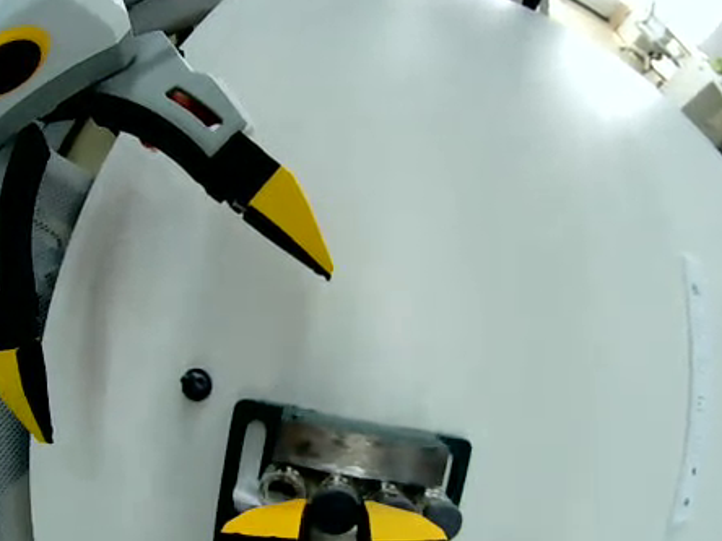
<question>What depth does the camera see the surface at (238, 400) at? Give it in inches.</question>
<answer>6.9</answer>
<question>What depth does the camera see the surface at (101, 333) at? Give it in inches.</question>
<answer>6.9</answer>
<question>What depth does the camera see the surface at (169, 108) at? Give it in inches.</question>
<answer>4.2</answer>
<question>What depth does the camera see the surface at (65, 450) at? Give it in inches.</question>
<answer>5.6</answer>
